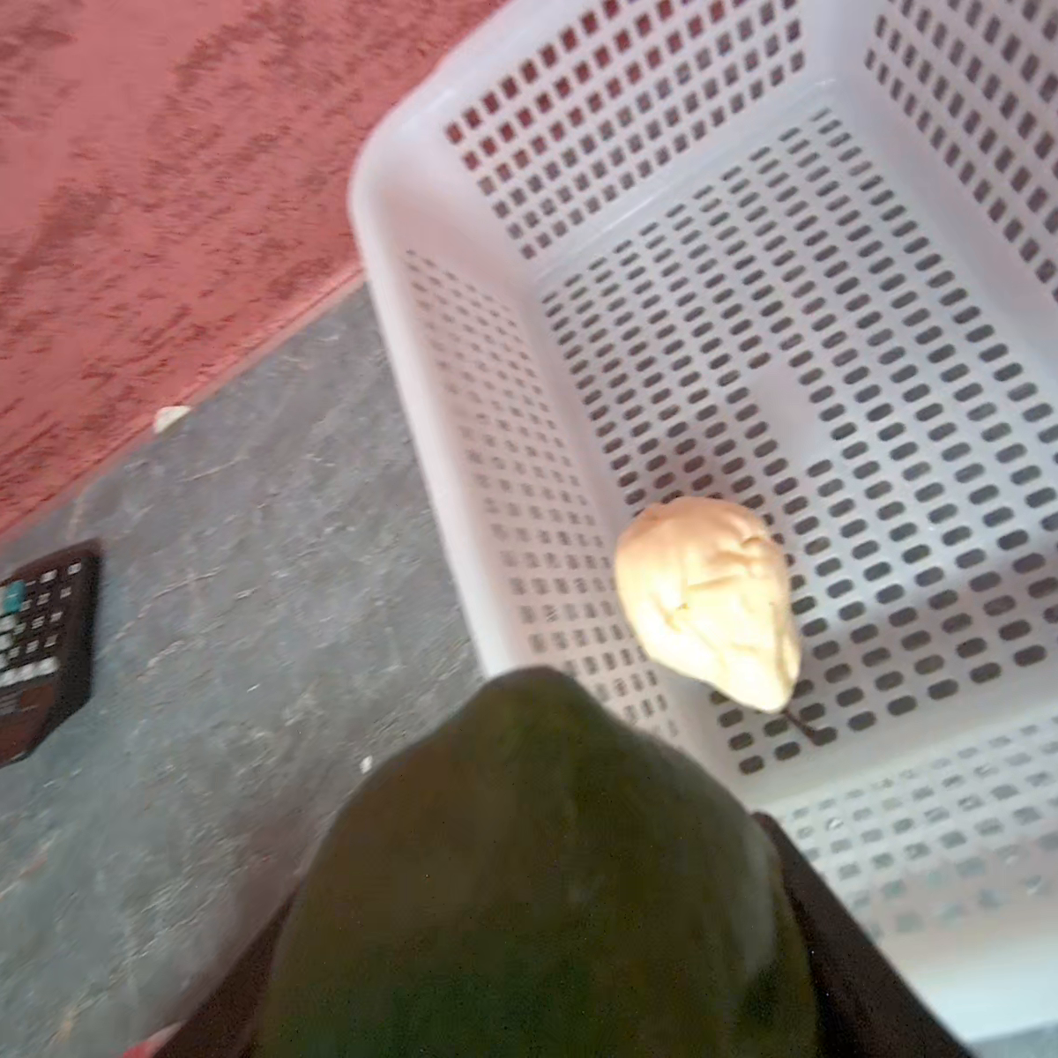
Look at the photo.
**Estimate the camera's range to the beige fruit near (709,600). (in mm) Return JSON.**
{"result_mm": 211}

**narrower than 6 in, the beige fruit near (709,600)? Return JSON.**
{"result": true}

